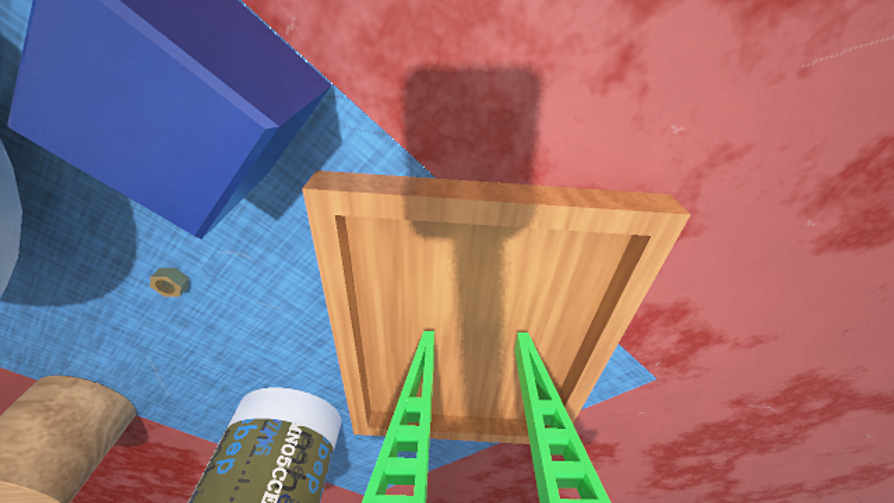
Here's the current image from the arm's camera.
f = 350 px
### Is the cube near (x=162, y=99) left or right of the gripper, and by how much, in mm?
Roughly 56 mm left.

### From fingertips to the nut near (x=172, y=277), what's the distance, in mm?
The fingertips are 109 mm from the nut near (x=172, y=277).

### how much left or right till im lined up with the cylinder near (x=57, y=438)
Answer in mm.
I'd say 178 mm left.

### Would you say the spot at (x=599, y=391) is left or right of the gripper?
Looks like right.

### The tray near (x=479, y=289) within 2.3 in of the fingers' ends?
Yep

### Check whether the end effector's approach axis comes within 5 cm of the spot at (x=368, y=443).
Nope

